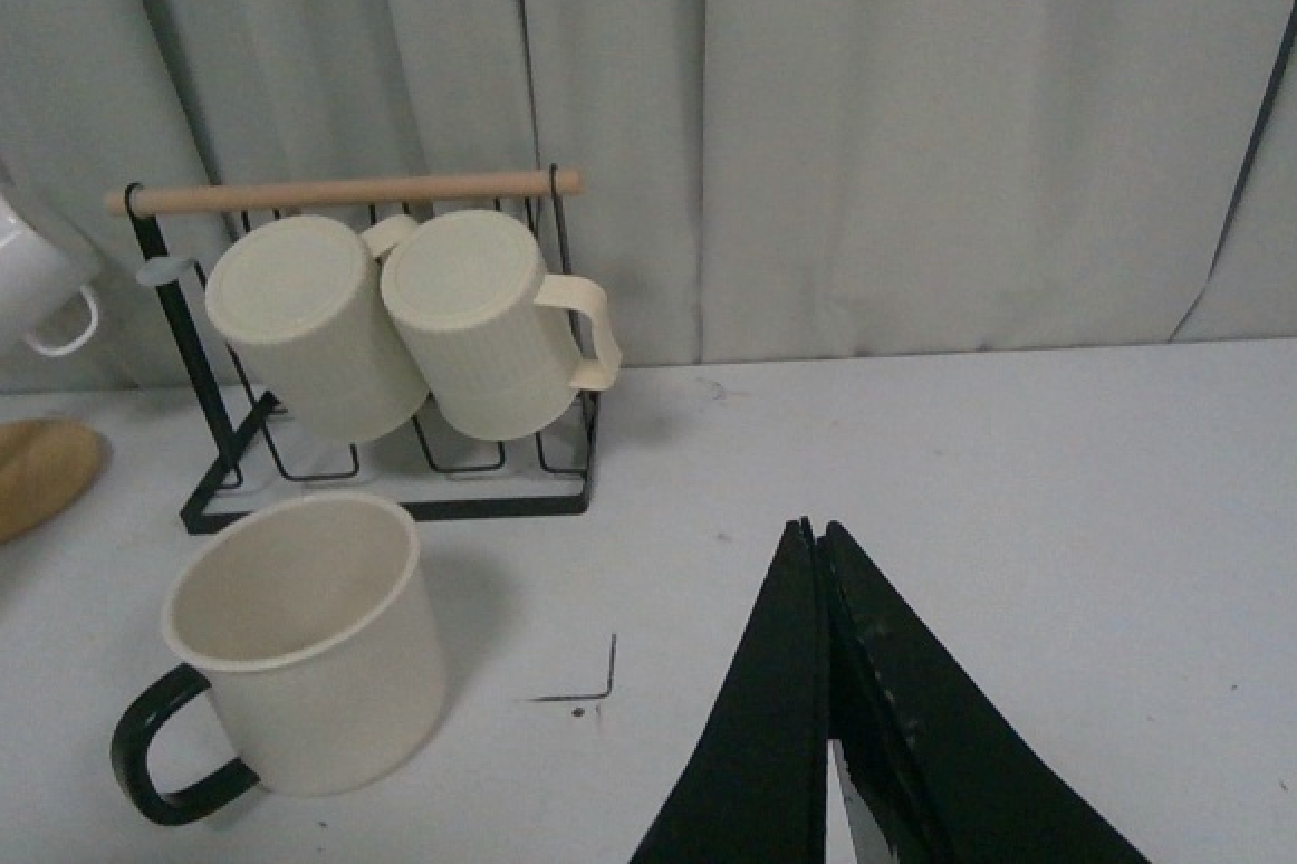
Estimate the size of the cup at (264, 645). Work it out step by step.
Actual size ≈ 11.0 cm
Opposite edges: (239, 520), (295, 796)
Size in the image = √((295 - 239)² + (796 - 520)²) = 282 px
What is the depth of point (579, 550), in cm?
47.3
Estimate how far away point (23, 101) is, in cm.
48.6
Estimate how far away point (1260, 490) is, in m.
0.501
